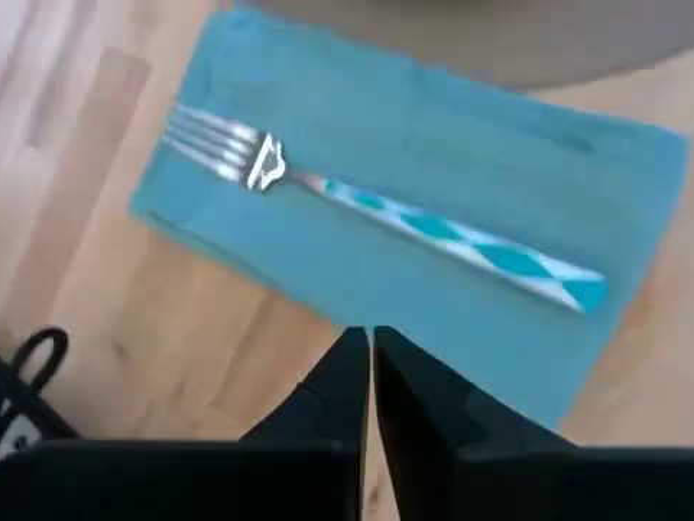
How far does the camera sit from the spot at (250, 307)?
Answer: about 24.4 centimetres
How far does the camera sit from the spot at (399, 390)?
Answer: about 7.4 centimetres
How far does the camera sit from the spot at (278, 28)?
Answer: about 24.8 centimetres
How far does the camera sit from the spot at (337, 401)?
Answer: about 6.6 centimetres
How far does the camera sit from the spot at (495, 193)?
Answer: about 21.0 centimetres
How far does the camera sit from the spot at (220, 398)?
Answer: about 24.6 centimetres
